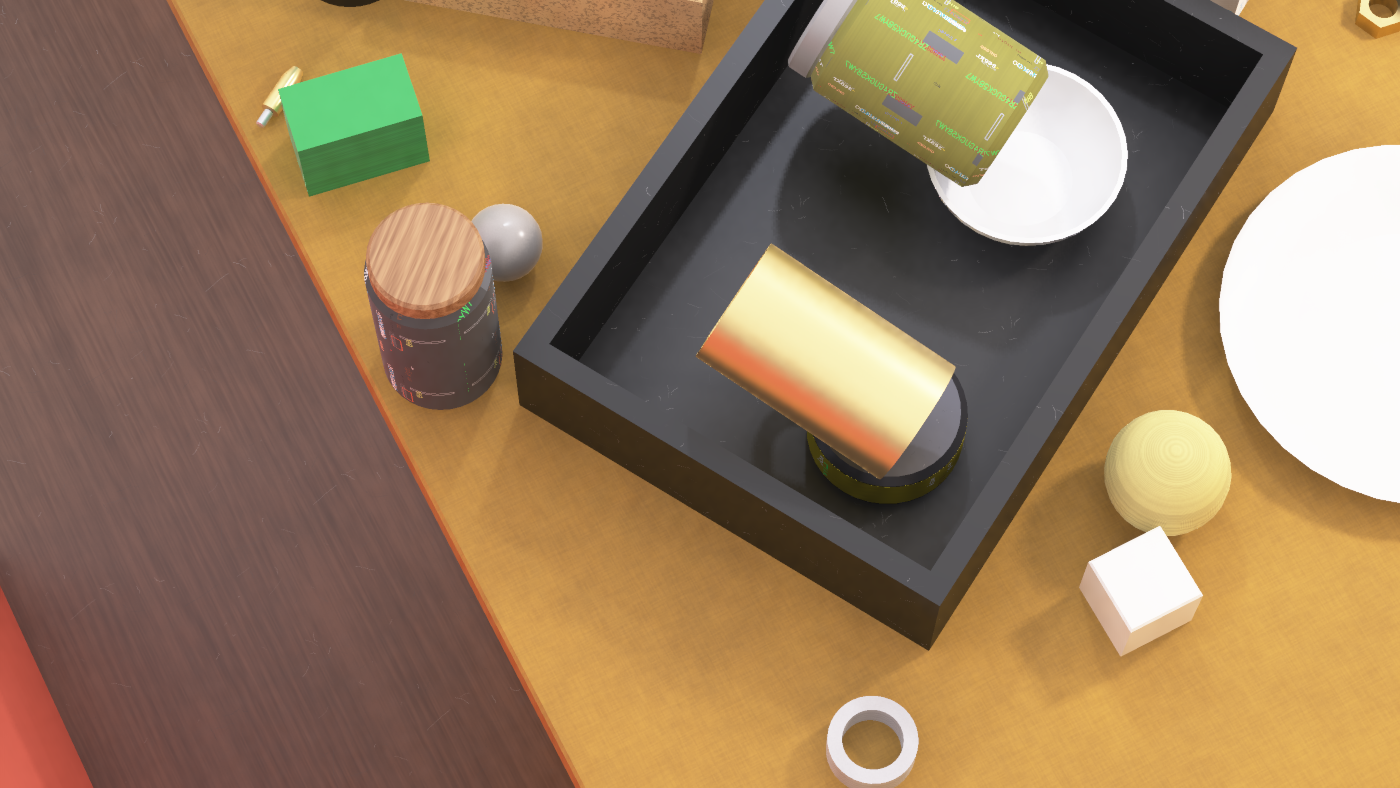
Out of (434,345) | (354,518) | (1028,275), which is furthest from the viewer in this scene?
(354,518)

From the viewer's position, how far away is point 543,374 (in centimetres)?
166.4

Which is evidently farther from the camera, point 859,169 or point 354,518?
point 354,518

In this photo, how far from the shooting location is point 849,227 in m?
1.769

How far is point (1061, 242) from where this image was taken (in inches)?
69.53

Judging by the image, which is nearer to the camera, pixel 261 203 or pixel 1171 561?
pixel 1171 561

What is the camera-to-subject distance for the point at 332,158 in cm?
174.5

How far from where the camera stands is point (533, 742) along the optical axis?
240.1cm

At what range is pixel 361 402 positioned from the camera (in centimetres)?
250.4

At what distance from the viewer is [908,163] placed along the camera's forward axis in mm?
1784

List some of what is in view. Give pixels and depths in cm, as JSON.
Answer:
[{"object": "mug", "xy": [826, 362], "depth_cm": 160.0}, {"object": "nut", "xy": [1375, 22], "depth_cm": 180.8}]

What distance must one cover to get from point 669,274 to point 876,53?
17.8 cm

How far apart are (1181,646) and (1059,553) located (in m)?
0.081

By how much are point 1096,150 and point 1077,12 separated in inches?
3.53

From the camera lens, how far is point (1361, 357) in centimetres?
174.0

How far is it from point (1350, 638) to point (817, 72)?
413 millimetres

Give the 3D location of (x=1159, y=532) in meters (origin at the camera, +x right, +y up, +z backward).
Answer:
(0.240, -0.072, -1.659)

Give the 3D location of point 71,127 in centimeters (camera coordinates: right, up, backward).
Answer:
(-51.3, 21.8, -259.4)
